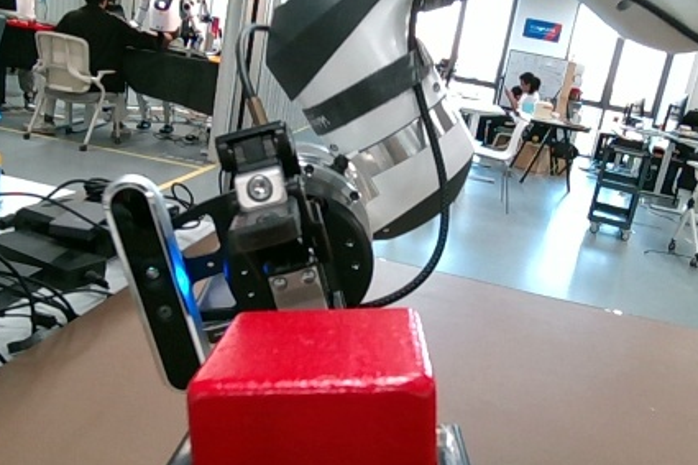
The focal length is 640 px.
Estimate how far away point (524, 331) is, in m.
1.120
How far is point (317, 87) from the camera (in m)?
0.434
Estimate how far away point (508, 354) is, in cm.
101.5
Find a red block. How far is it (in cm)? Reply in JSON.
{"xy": [311, 403], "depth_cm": 12.3}
